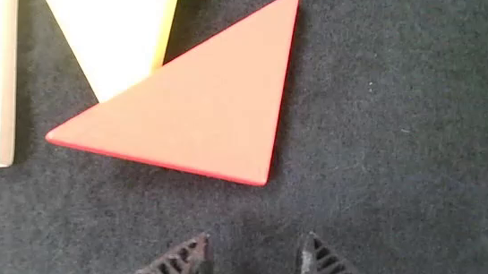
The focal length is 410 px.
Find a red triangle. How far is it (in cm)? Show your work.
Location: (202, 115)
Endpoints: (171, 62), (240, 182)
Span in pixels = √((240 - 171)² + (182 - 62)²) = 138 px
Physical span ≈ 4.5 cm
Depth = focal length · physical span / span in pixels = 410 · 4.5 / 138 = 13.4 cm
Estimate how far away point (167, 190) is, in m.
0.143
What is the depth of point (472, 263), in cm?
13.5
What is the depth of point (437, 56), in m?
0.138
